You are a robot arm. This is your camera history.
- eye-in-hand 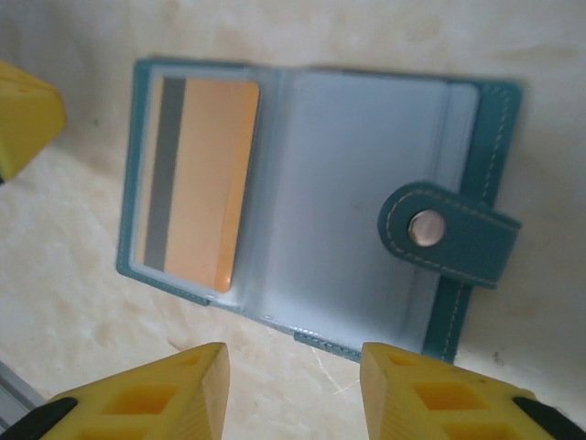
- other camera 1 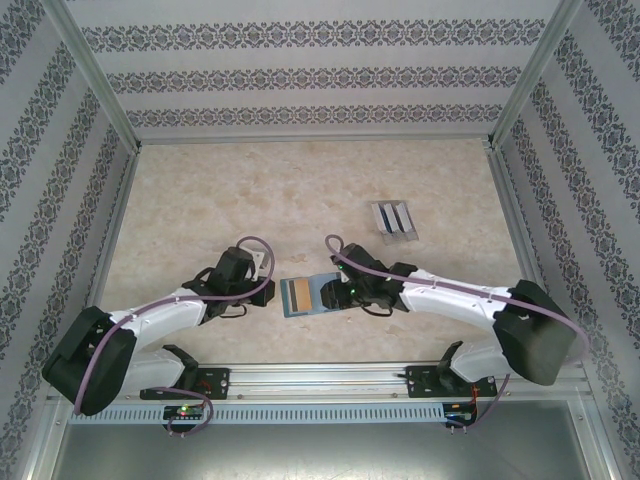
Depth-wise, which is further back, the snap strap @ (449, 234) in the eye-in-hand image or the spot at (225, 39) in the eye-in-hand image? the spot at (225, 39) in the eye-in-hand image
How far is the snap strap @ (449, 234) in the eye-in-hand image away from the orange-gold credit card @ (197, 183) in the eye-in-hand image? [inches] 4.0 inches
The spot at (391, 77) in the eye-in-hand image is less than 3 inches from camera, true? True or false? false
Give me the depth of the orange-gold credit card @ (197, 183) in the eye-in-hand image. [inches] 6.0 inches
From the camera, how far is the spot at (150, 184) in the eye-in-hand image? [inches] 6.5 inches
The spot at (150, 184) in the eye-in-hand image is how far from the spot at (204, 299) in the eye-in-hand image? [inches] 2.3 inches
